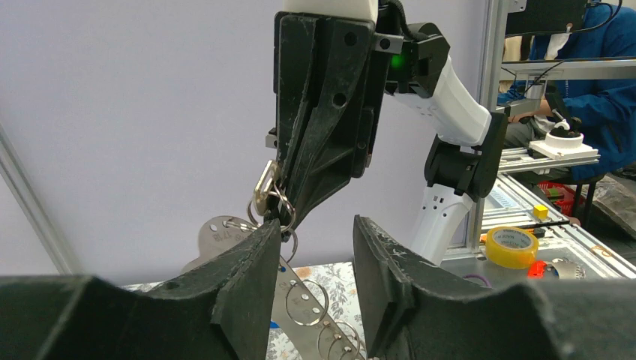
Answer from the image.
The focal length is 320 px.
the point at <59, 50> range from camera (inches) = 24.1
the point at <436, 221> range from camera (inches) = 18.9
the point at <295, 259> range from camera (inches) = 33.2
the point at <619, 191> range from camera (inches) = 74.3
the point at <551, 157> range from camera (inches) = 45.2
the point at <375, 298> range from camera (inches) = 3.4
